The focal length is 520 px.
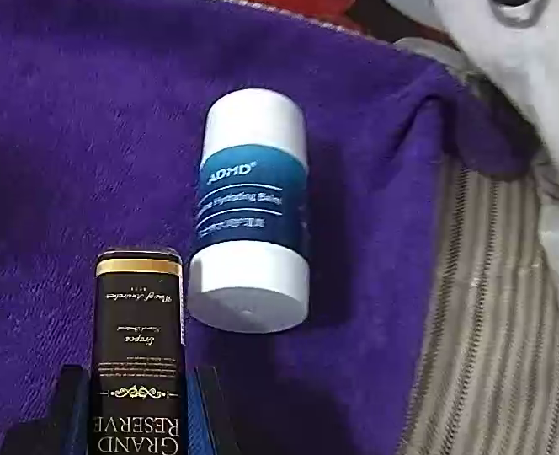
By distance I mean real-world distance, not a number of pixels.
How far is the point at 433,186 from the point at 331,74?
2.56 inches

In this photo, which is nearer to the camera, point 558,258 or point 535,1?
point 535,1

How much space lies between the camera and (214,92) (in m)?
0.21

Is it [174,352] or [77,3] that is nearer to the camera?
[174,352]

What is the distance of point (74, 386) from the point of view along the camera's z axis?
101 mm

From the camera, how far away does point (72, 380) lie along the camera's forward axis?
0.10 metres

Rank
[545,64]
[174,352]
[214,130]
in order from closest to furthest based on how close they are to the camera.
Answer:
1. [174,352]
2. [545,64]
3. [214,130]

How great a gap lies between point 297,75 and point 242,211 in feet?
0.28

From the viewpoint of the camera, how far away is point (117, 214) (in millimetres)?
179

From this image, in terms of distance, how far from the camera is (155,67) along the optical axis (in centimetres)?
21.5

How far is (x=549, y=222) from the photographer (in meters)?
0.19

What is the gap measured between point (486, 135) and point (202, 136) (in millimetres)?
119

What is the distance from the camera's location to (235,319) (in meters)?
0.15

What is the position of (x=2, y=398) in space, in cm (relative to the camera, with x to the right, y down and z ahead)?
(-8.4, 5.4, 13.8)

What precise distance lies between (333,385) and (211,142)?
0.289 feet

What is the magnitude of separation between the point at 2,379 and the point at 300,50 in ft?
0.55

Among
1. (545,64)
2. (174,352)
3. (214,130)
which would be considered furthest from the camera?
(214,130)

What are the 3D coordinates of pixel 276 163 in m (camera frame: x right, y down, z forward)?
(-0.001, -0.019, 0.159)

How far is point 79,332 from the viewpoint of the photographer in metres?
0.15

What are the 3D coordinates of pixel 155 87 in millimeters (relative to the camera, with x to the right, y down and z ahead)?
(-52, -61, 213)

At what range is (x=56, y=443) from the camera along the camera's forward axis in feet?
0.26

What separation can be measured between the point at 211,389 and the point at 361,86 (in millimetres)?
141

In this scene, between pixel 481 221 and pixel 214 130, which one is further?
pixel 481 221
